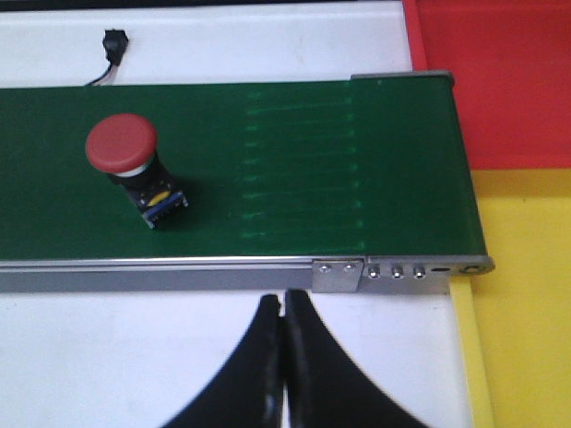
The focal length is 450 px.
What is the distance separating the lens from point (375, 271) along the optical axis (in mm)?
293

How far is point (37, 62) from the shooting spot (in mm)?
468

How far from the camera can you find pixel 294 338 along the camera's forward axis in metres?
0.092

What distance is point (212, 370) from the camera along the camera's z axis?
325 millimetres

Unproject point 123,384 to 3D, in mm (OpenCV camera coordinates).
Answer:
(-114, 119, 323)

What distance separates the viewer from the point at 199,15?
0.491m

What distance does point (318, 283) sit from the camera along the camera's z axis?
325 millimetres

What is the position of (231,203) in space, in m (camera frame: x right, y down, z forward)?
(-0.037, -0.007, 0.307)

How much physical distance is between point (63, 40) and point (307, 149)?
328mm

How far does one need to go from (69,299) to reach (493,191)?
346mm

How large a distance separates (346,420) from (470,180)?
280 mm

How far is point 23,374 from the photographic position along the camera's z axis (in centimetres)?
32.9

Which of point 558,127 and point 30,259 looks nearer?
point 30,259

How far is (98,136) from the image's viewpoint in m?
0.251

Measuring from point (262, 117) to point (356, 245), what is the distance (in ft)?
0.397

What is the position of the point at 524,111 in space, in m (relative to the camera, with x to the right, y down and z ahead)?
(0.217, -0.094, 0.417)

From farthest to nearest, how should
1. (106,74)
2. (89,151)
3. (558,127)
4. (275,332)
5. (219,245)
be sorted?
(106,74) → (558,127) → (219,245) → (89,151) → (275,332)

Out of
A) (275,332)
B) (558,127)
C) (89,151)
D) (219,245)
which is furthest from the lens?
(558,127)

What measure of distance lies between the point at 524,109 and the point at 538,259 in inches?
5.84

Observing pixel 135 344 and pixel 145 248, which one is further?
pixel 135 344

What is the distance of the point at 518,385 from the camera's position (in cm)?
31.3

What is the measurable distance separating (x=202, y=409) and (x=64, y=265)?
0.873 ft

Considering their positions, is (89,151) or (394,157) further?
(394,157)
